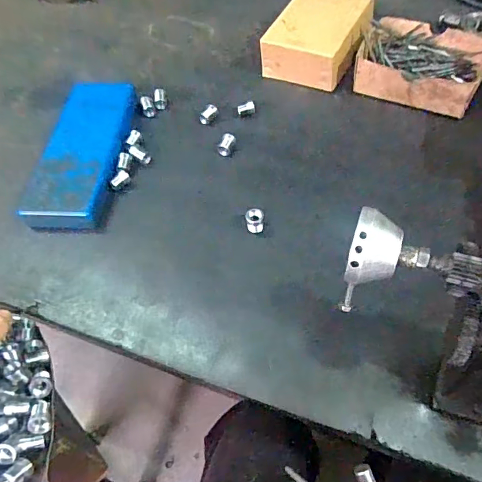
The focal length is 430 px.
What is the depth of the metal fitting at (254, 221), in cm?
50.4
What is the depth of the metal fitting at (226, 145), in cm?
58.0
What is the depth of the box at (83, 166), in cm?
57.3
